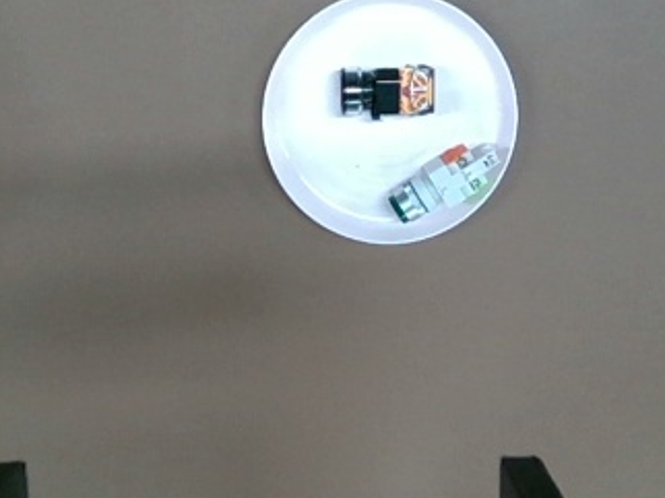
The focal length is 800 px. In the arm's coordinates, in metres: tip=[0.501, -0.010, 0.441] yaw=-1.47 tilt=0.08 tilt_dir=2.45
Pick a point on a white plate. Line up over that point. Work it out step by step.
White plate: at (337, 164)
Where the gripper would land: (331, 160)
Error right in the image ≈ 0.005 m
Error up in the image ≈ -0.003 m
Image right, in the arm's axes = (cos(yaw), sin(yaw)) = (cos(-1.47), sin(-1.47)) = (0.101, -0.995)
Image up, in the arm's axes = (-sin(yaw), cos(yaw)) = (0.995, 0.101)
Move = error right * image right + error up * image up = 0.005 * (0.101, -0.995) + (-0.003) * (0.995, 0.101) = (-0.002, -0.005) m
Goal = tip + move = (0.501, -0.010) + (-0.002, -0.005) = (0.499, -0.015) m
Distance to move = sqrt((-0.002)^2 + (-0.005)^2) = 0.005 m
Lined up already (within 0.02 m)? 0.005 < 0.02, so yes
